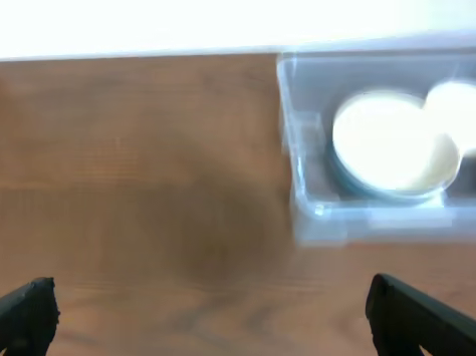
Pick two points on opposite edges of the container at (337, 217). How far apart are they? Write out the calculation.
Real span ≈ 28.4 cm
Opposite edges: (400, 51), (404, 241)
Span in the image = √((404 − 400)² + (241 − 51)²) = 190 px
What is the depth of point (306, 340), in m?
0.406
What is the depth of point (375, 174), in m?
0.446
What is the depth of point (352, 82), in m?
0.528
